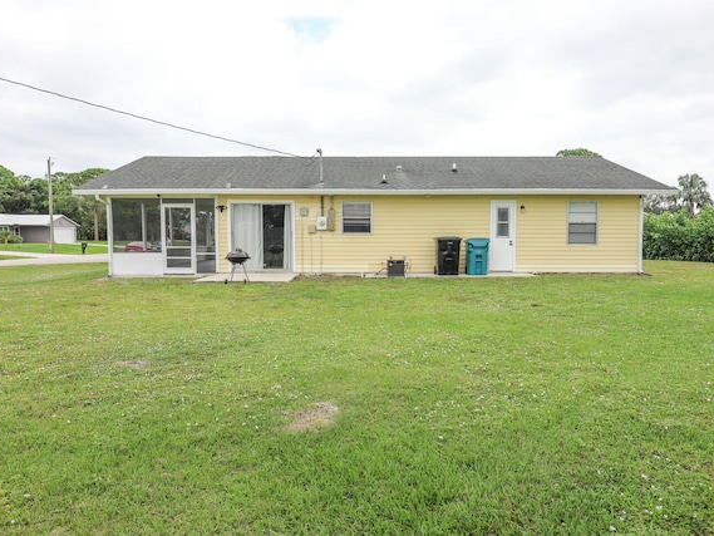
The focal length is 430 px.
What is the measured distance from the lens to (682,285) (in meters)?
9.30

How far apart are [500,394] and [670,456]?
114 centimetres

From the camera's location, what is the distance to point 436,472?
2.32 metres

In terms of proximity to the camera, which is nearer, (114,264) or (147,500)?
(147,500)

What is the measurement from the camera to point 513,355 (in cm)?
434

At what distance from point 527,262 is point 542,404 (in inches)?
377

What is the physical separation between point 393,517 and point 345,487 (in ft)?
1.04

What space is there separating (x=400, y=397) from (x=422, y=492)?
1.19m

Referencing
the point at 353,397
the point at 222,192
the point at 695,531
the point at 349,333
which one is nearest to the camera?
the point at 695,531

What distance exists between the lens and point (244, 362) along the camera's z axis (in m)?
4.27

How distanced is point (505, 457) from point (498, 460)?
0.05 m

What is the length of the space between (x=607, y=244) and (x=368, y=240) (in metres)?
6.75

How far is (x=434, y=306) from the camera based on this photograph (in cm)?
715

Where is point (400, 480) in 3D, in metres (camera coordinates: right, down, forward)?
(0.24, 1.13, 2.27)

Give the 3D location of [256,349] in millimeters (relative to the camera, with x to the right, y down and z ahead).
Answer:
(-1105, 899, 4714)

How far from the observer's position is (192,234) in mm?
11968

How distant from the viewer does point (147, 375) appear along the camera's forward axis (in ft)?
12.9

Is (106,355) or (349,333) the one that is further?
(349,333)

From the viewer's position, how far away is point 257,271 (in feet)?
40.3

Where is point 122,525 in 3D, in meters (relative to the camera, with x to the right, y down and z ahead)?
(-1.08, 1.19, 1.99)

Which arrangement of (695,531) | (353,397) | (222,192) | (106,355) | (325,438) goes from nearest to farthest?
(695,531) < (325,438) < (353,397) < (106,355) < (222,192)

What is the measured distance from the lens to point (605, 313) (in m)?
6.47

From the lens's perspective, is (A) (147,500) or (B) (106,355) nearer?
(A) (147,500)
